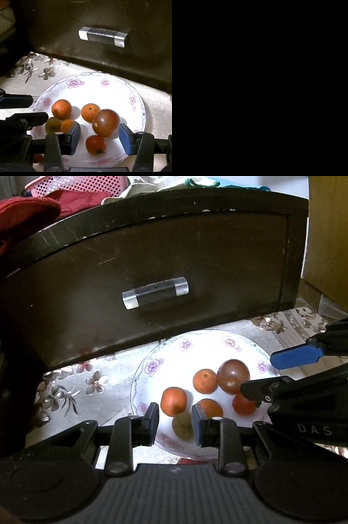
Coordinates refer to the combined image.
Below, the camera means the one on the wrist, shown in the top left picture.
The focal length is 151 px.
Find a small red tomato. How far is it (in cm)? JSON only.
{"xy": [95, 144], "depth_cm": 19.4}
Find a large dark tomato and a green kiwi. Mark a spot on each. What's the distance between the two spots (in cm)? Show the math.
Large dark tomato: pixel (105, 122), depth ≈ 20.1 cm
Green kiwi: pixel (53, 124), depth ≈ 21.6 cm
Difference across the image ≈ 7.9 cm
Depth difference = 21.6 - 20.1 = 1.5 cm
Straight-line distance = √(difference across the image² + depth difference²) = √(7.9² + 1.5²) = 8.0 cm
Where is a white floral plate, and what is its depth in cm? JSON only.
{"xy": [90, 86], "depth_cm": 28.6}
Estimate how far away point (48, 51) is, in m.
0.381
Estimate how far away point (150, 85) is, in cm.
29.8
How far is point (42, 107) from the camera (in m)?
0.248
